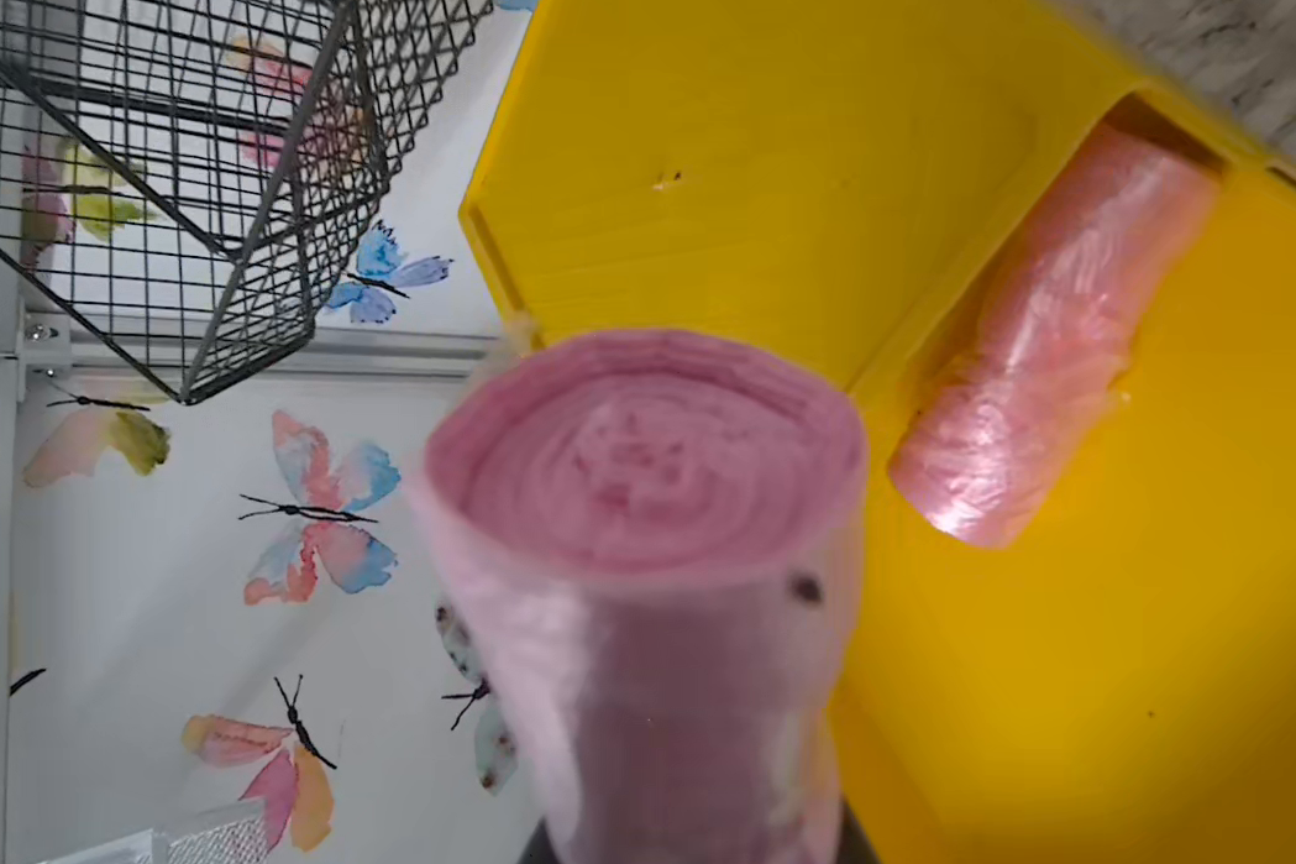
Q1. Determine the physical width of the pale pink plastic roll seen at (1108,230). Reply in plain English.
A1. Measured across, the pale pink plastic roll seen at (1108,230) comes to 3.6 cm.

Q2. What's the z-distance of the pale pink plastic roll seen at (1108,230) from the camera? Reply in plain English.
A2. From the viewpoint of this photo, the pale pink plastic roll seen at (1108,230) is 18.4 cm away.

